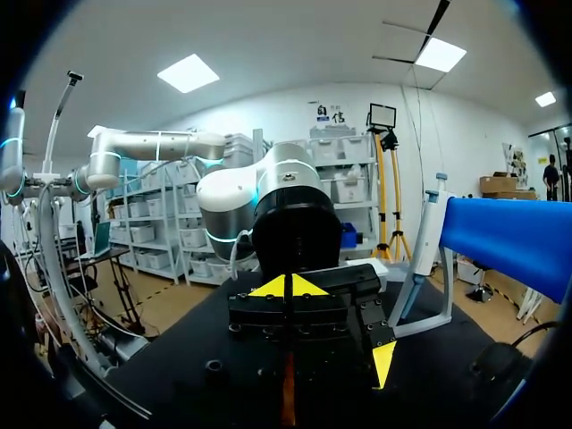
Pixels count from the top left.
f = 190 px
> does point x=298, y=71 sit closer to the lens than the pipette at x=428, y=234 does
Yes or no?
No.
> does point x=181, y=188 sit closer to the lens than point x=393, y=233 does
Yes or no?
No.
> does point x=172, y=169 sit closer to the lens than point x=365, y=162 does
Yes or no?
No.
